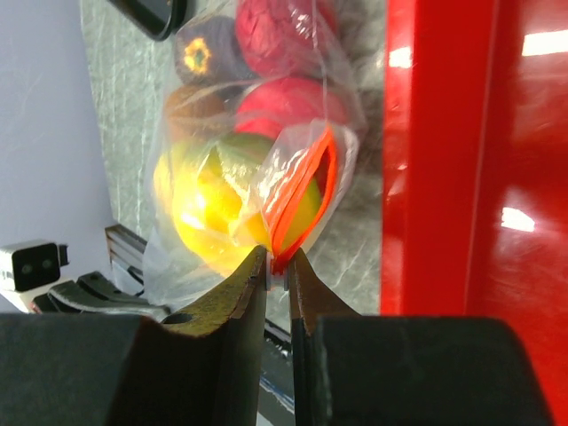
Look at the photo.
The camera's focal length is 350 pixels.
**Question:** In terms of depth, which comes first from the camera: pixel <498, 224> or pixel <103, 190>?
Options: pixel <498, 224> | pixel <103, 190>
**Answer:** pixel <498, 224>

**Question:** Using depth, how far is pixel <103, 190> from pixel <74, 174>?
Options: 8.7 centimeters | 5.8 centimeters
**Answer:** 5.8 centimeters

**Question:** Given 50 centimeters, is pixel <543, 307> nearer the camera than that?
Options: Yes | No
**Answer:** Yes

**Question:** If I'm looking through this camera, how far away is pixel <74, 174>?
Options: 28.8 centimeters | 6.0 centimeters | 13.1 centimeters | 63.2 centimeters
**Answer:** 63.2 centimeters

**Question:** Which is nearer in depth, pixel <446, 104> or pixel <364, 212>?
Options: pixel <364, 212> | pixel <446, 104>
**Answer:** pixel <446, 104>

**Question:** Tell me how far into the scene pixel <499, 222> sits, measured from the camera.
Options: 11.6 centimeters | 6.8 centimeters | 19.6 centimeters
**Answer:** 19.6 centimeters

